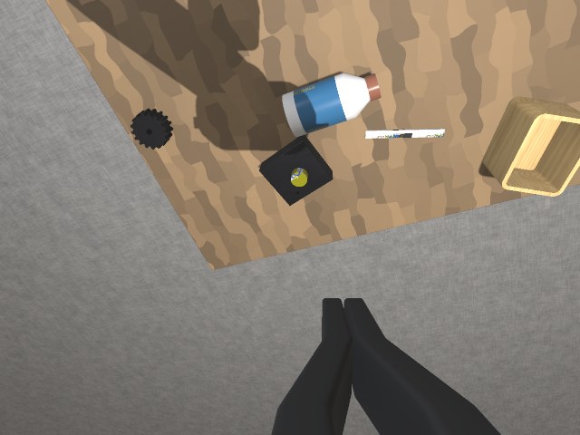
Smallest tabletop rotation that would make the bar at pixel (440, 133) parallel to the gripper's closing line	2°
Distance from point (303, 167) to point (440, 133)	19 cm
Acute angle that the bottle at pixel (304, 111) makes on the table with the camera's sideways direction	21°
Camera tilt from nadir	34°
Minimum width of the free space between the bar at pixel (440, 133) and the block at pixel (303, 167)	7 cm
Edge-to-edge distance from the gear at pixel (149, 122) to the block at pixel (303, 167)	14 cm
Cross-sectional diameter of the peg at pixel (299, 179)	2 cm
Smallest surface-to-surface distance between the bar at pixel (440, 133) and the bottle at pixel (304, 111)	4 cm
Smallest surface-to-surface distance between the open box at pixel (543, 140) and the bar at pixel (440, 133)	7 cm
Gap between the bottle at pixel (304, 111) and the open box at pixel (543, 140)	17 cm
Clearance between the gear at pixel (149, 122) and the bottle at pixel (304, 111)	17 cm
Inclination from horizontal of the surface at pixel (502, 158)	90°
